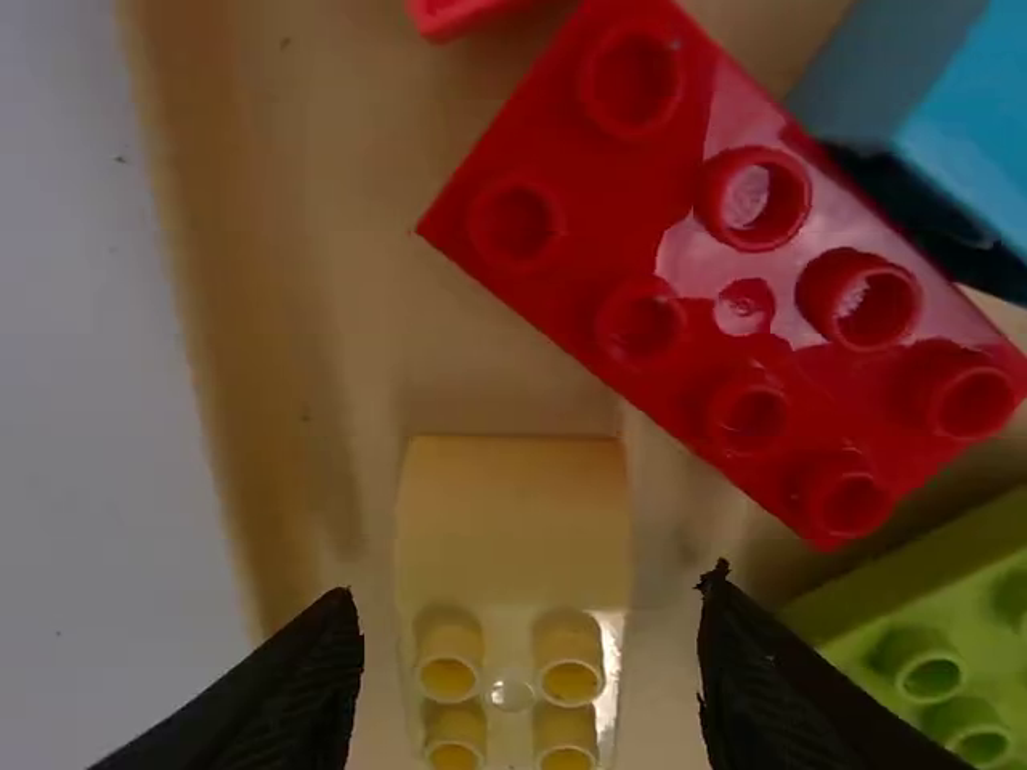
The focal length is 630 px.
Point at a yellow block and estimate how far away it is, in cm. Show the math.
Location: (514, 520)
Edge pixels: (397, 603), (626, 603)
Apparent span = 626 - 397 = 229 px
Real span ≈ 3.2 cm
Distance from the camera = focal length · real span / apparent span = 630 · 3.2 / 229 = 8.8 cm
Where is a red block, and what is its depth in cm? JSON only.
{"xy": [706, 273], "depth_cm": 6.7}
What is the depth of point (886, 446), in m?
0.074
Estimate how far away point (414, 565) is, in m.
0.086
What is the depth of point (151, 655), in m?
0.127
